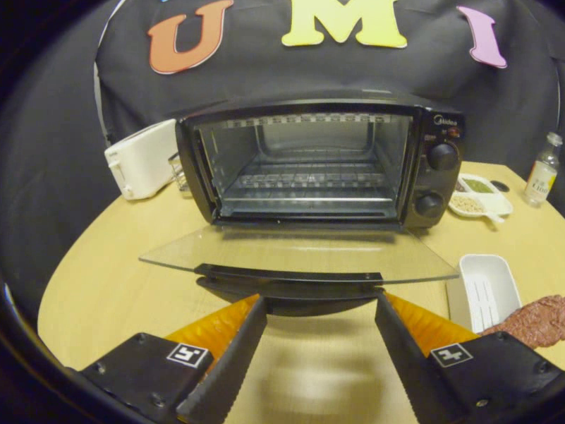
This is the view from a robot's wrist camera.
Depth estimate for the divided dish, please. Give it in millimetres. Number only. 301
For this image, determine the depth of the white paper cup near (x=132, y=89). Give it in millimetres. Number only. not in the image
How far is the point at (x=228, y=75) to the small white tray near (x=489, y=290)? Give it in millimetres. Number only. 797
